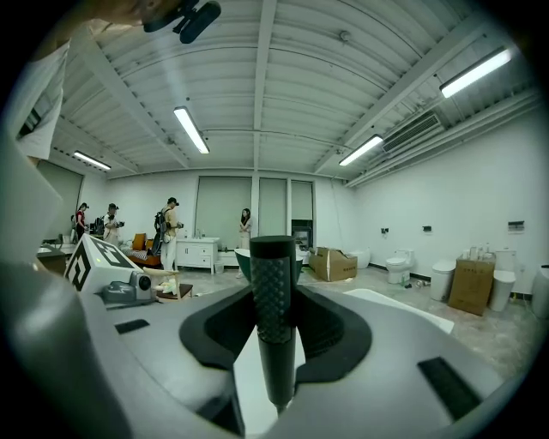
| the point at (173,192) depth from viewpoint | 3.14 m. |
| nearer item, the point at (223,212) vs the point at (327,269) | The point at (327,269). |
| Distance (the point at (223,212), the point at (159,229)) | 1.64 m. |
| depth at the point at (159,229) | 2.24 m. |
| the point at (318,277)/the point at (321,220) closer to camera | The point at (318,277). |
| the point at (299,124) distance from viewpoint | 2.01 m. |
